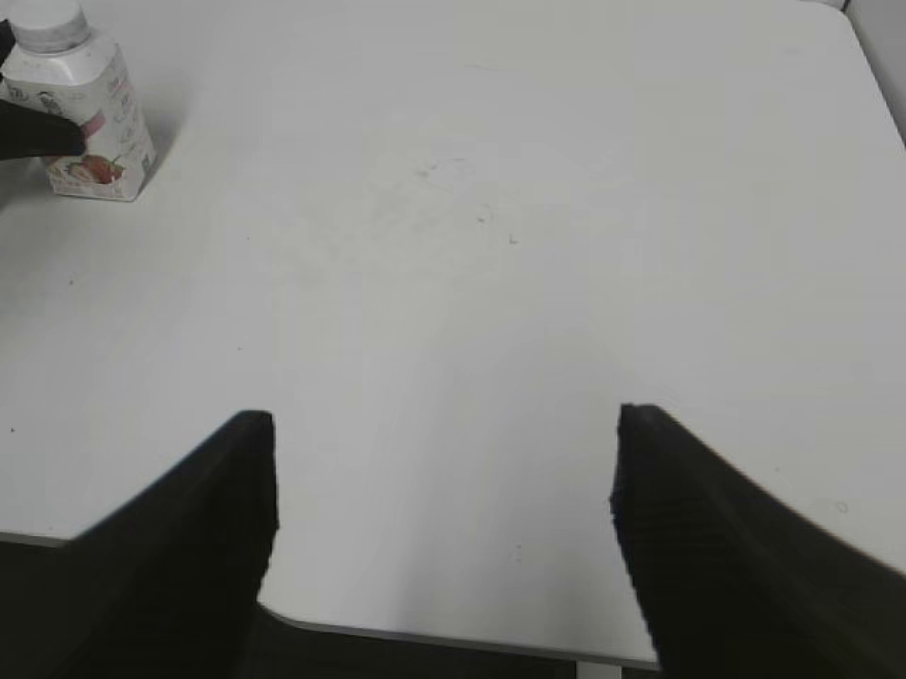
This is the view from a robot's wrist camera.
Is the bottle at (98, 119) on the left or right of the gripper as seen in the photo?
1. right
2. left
2.

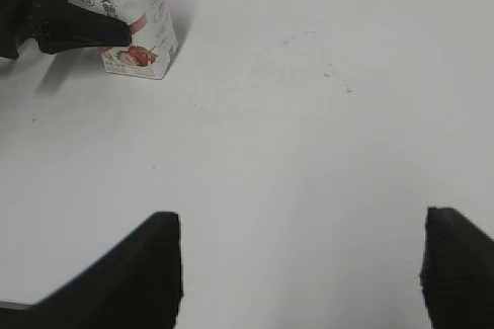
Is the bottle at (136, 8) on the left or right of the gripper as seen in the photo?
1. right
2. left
2.

